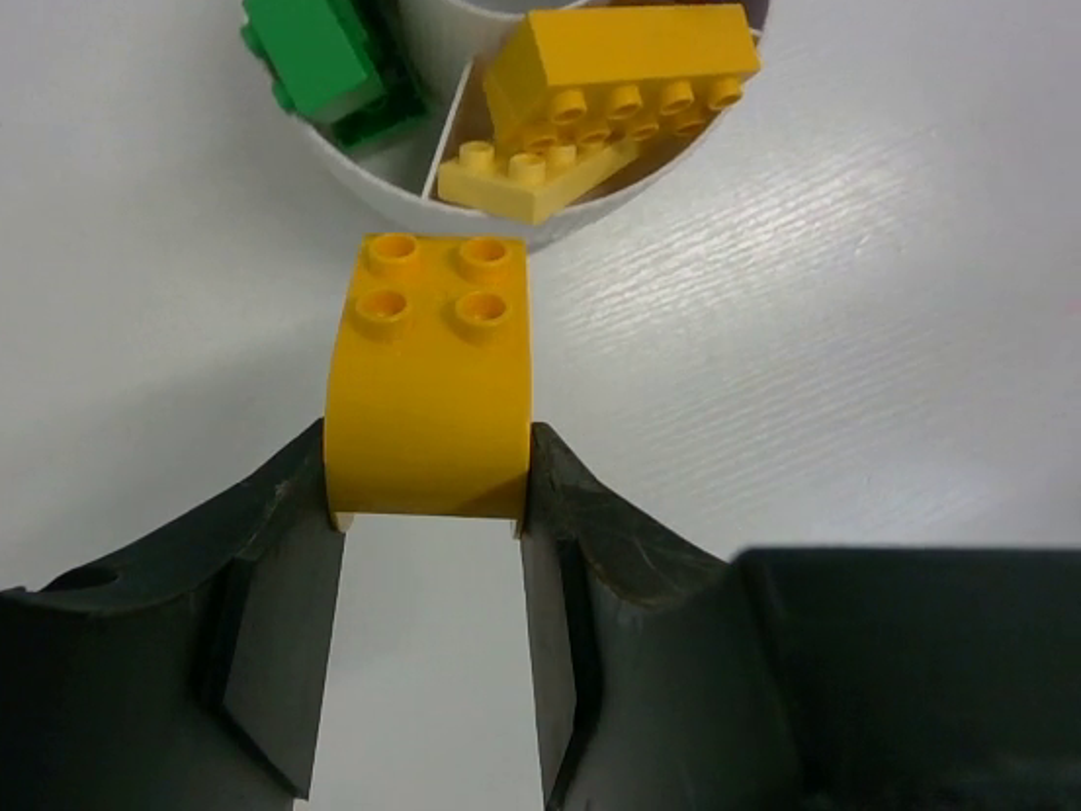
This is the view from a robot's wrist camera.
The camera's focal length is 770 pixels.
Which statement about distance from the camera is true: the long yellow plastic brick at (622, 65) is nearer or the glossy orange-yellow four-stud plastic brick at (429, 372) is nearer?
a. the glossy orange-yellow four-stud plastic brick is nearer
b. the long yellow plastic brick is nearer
a
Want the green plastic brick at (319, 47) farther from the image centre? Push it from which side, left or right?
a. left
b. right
b
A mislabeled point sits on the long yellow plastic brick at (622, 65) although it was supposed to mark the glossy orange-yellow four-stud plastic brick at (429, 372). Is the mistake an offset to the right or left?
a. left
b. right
b
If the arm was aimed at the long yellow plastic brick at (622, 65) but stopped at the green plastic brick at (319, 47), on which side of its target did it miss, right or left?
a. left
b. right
a
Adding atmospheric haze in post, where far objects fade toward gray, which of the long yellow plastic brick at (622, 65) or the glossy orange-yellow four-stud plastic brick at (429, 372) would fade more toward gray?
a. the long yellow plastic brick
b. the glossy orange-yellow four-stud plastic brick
a
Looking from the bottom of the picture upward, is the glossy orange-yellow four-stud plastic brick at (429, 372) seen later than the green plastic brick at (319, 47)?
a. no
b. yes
a
